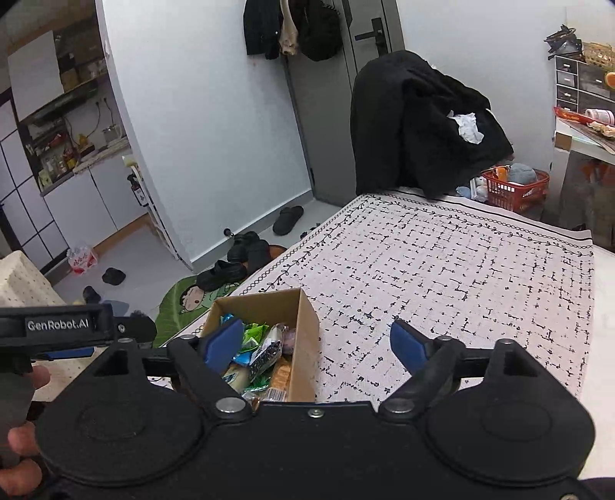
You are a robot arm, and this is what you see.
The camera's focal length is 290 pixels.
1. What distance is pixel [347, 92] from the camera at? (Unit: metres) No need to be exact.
I'd say 1.25 metres.
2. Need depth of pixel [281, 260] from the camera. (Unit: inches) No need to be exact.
That's 24 inches.
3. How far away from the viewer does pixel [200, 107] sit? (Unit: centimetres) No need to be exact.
About 120 centimetres.
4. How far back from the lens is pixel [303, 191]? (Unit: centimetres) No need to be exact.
About 183 centimetres.
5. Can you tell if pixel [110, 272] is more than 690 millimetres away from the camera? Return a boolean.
True
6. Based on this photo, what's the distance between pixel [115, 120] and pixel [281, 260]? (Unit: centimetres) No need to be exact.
Best guess: 270 centimetres.
